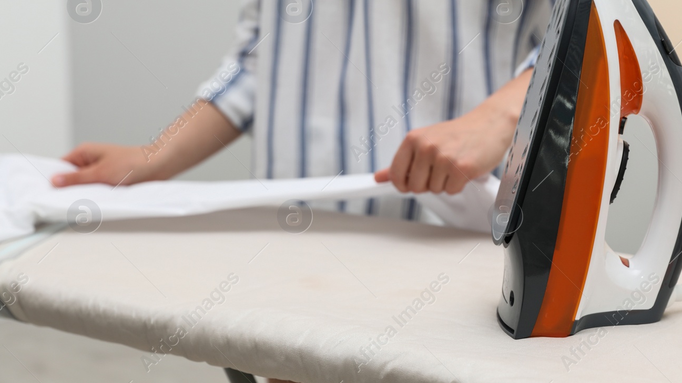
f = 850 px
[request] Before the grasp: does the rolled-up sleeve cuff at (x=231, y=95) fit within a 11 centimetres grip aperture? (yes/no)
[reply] Yes
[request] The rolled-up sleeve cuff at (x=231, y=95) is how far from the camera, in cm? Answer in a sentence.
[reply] From where the picture was taken, the rolled-up sleeve cuff at (x=231, y=95) is about 105.2 centimetres away.
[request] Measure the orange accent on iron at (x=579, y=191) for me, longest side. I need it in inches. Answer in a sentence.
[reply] At full length, the orange accent on iron at (x=579, y=191) measures close to 9.2 inches.
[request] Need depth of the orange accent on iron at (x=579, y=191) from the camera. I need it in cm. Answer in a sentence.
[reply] From where the picture was taken, the orange accent on iron at (x=579, y=191) is about 59.6 centimetres away.
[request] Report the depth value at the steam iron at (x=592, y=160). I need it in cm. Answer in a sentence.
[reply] Measured from the camera, the steam iron at (x=592, y=160) is 59.7 centimetres away.
